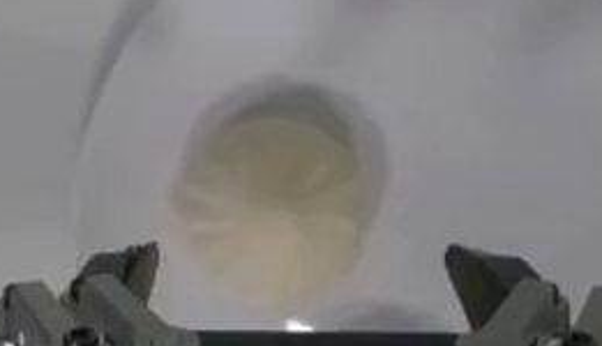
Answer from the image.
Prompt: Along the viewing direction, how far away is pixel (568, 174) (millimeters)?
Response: Looks like 361 millimeters.

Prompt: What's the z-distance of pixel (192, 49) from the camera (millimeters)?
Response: About 325 millimeters from the camera.

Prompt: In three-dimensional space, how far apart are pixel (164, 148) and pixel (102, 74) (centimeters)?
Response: approx 4 centimeters

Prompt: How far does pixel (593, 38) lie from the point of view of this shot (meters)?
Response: Looks like 0.35 meters.

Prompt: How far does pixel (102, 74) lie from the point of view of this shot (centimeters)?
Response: Roughly 33 centimeters.

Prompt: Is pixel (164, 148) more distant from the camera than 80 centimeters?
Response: No

